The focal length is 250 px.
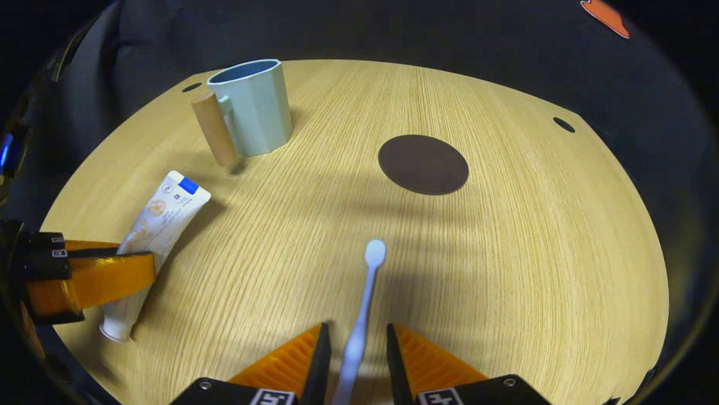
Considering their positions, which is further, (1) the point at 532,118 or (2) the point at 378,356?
(1) the point at 532,118

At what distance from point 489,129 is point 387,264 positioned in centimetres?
26.2

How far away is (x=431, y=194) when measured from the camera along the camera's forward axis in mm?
211

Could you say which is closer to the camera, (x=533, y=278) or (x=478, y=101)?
(x=533, y=278)

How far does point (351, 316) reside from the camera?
0.14 m

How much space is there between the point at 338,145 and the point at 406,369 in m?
0.23

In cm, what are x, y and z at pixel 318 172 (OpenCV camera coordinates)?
(-3.8, -3.2, 22.8)

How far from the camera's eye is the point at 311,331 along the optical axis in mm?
123

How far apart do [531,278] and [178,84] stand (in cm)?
88.8

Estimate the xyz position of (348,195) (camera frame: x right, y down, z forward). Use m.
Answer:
(-0.009, -0.007, 0.209)

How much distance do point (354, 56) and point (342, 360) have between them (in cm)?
63.8

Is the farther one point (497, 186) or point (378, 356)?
point (497, 186)

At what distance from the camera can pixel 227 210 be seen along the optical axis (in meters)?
0.20

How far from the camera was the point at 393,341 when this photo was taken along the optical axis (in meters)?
0.12

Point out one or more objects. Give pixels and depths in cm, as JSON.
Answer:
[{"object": "tabletop", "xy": [537, 269], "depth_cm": 16.0}]

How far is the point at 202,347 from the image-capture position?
11.7 cm

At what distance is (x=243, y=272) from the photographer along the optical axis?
159 mm

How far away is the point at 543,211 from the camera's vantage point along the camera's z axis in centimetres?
20.1
